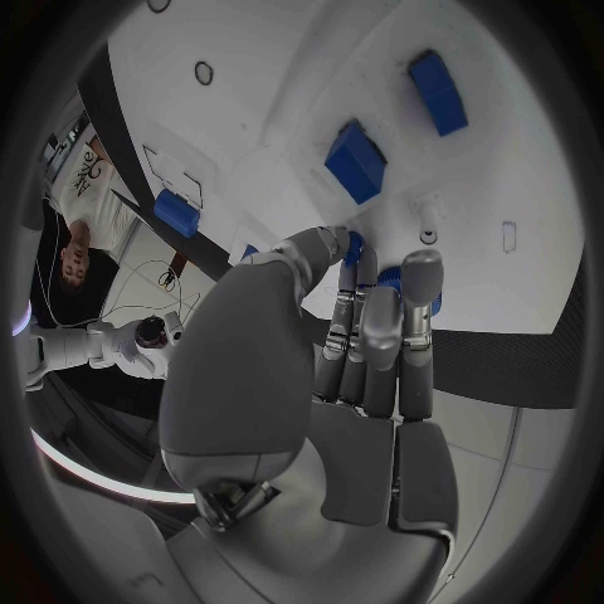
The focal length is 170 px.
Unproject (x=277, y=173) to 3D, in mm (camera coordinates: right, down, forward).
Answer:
(-17, -66, 96)

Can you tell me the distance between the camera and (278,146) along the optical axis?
82 millimetres

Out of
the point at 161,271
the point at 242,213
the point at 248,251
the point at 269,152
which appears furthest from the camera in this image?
the point at 161,271

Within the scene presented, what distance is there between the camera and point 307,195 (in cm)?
10.1

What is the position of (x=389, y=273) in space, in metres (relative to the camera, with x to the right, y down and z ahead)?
(0.070, -0.019, 0.129)

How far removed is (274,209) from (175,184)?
0.362 ft

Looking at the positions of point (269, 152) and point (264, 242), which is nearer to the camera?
point (269, 152)

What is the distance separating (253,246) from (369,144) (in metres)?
0.149

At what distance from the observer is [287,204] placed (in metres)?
0.119

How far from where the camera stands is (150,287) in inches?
38.13

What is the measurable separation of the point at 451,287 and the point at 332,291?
143 mm

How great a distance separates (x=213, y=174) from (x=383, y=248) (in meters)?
0.145

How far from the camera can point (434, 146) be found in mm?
43

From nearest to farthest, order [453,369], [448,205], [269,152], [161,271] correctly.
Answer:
1. [448,205]
2. [269,152]
3. [453,369]
4. [161,271]

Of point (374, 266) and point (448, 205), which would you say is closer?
point (448, 205)

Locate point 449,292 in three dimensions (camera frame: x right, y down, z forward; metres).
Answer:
(0.123, -0.007, 0.113)

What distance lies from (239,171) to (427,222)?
12.7 cm

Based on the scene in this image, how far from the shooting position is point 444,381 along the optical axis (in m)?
0.365

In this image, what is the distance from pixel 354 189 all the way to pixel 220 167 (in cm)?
11.3

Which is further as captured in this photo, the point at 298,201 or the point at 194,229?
the point at 194,229

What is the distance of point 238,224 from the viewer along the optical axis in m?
0.179

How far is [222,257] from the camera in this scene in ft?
1.144

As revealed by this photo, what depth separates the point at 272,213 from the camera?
5.40 inches
